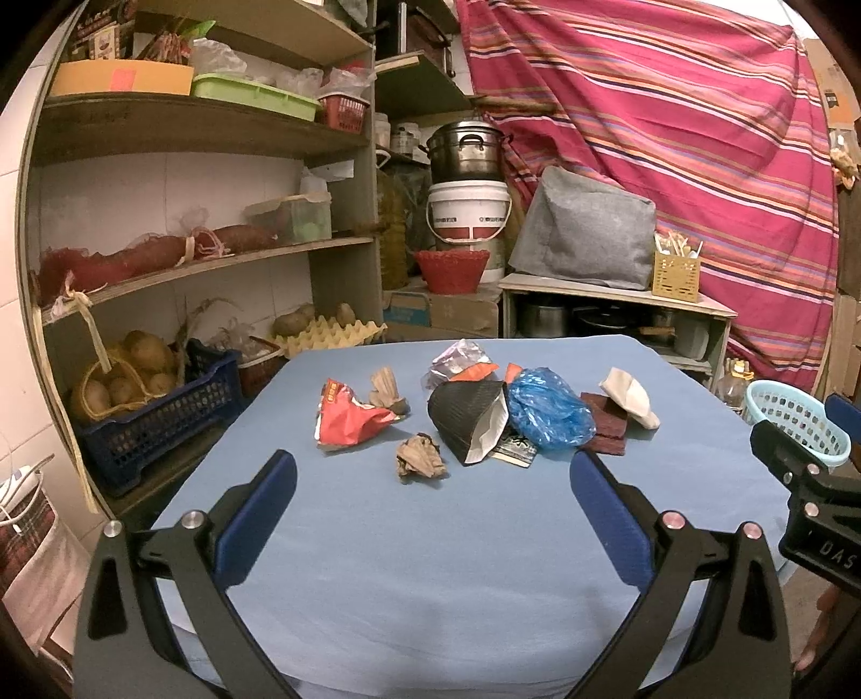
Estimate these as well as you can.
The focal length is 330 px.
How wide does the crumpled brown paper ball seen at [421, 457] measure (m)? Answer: approx. 0.04 metres
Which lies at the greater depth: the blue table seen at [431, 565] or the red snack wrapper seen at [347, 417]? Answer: the red snack wrapper
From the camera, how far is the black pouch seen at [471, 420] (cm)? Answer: approx. 31 centimetres
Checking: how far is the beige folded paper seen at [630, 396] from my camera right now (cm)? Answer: approx. 33 centimetres
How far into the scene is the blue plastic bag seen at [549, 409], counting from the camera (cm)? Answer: approx. 33 centimetres
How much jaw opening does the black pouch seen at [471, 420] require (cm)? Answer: approx. 8 centimetres
